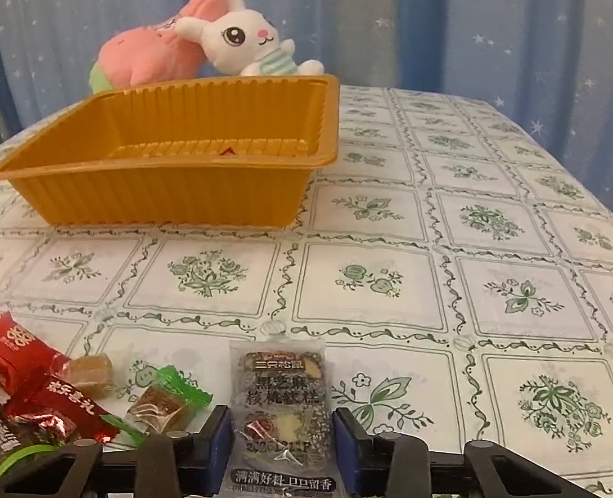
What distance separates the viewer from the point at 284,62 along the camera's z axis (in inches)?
20.98

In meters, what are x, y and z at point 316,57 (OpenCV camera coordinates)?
(0.025, -0.389, 0.790)

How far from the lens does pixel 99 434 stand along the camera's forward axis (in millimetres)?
152

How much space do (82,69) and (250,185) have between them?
0.997 meters

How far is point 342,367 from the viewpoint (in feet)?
0.637

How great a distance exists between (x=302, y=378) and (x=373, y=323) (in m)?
0.085

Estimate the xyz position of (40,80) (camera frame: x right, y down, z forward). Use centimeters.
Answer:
(-79.7, -55.9, 103.8)

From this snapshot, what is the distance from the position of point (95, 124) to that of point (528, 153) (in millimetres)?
490

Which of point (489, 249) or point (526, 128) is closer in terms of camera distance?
point (489, 249)

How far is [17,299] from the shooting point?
23.7cm

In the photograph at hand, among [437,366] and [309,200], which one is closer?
[437,366]

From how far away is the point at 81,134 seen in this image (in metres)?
0.381

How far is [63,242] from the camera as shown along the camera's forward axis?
0.956ft

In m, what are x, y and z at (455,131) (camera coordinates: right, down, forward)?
(0.185, -0.151, 0.492)

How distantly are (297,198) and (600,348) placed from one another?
0.216 meters

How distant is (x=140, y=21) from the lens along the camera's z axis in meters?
0.832

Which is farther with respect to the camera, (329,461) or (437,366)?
(437,366)

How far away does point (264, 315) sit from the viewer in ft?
0.735

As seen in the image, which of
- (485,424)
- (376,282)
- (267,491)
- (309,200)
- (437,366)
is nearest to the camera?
(267,491)

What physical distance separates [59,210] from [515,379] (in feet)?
1.099

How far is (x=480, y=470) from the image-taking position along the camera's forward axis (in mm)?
70

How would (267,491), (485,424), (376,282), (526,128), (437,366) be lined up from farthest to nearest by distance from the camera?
1. (526,128)
2. (376,282)
3. (437,366)
4. (485,424)
5. (267,491)

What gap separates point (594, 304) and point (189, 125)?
406 mm
